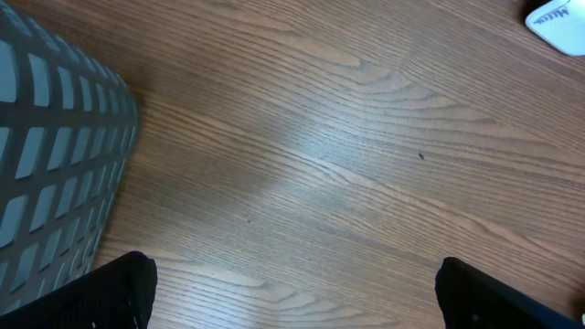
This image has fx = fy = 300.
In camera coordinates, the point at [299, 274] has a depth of 14.2 inches.
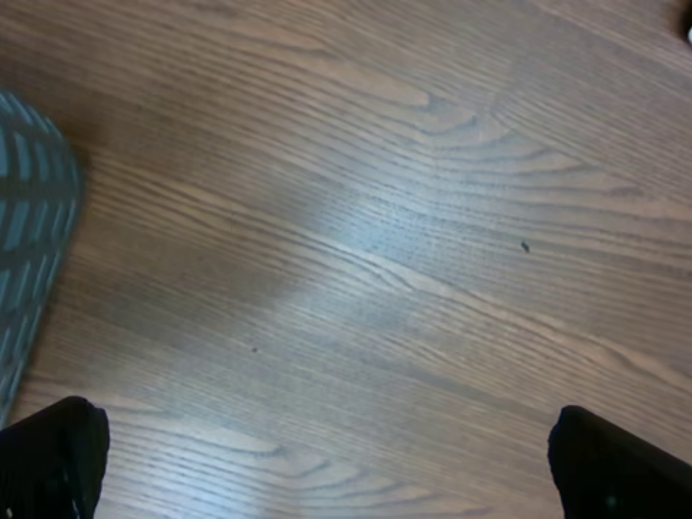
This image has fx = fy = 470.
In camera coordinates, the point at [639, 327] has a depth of 15.2 inches.
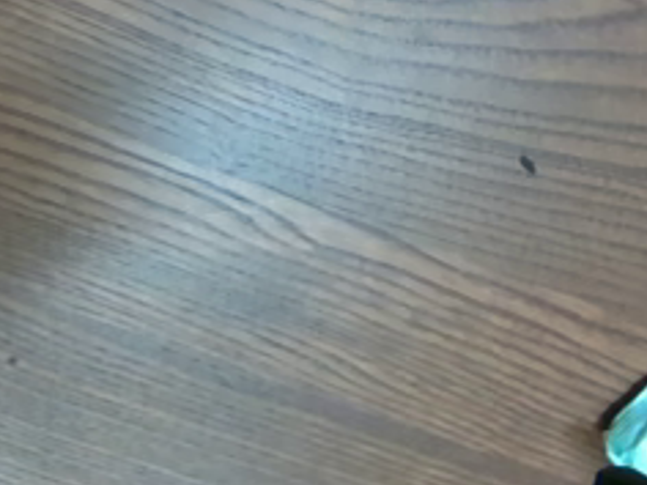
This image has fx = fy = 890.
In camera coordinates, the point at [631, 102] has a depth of 15.3 inches.
